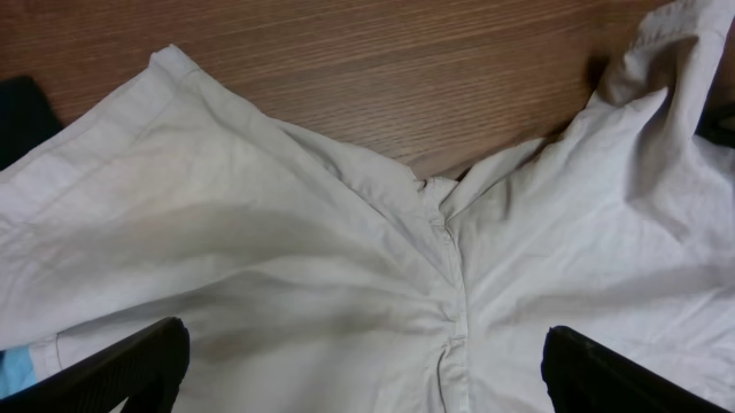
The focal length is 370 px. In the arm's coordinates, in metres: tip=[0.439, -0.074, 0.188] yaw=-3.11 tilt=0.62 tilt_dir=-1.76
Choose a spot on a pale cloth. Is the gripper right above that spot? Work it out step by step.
Pale cloth: pixel (369, 287)
Spot straight below the gripper: (328, 287)
Error right in the picture ≈ 0.032 m
Error up in the picture ≈ 0.000 m
Picture right, in the arm's axes = (cos(yaw), sin(yaw)) = (cos(-3.11), sin(-3.11)) = (-1.000, -0.032)
Picture up, in the arm's axes = (-sin(yaw), cos(yaw)) = (0.032, -1.000)
Move = error right × picture right + error up × picture up = 0.032 × (-1.000, -0.032) + 0.000 × (0.032, -1.000) = (-0.032, -0.001) m
New position = tip + move = (0.439, -0.074) + (-0.032, -0.001) = (0.407, -0.075) m
Distance to move = √((-0.032)² + (-0.001)²) = 0.032 m
Lined up (within 0.02 m)? 0.032 ≥ 0.02, so no
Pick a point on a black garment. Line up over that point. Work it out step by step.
Black garment: pixel (29, 122)
Spot straight below the gripper: (328, 287)
Error right in the picture ≈ -0.211 m
Error up in the picture ≈ 0.115 m
Picture right, in the arm's axes = (cos(yaw), sin(yaw)) = (cos(-3.11), sin(-3.11)) = (-1.000, -0.032)
Picture up, in the arm's axes = (-sin(yaw), cos(yaw)) = (0.032, -1.000)
Move = error right × picture right + error up × picture up = -0.211 × (-1.000, -0.032) + 0.115 × (0.032, -1.000) = (0.215, -0.108) m
New position = tip + move = (0.439, -0.074) + (0.215, -0.108) = (0.654, -0.182) m
Distance to move = √(0.215² + (-0.108)²) = 0.241 m
Lined up before the move (within 0.02 m)? 0.241 ≥ 0.02, so no
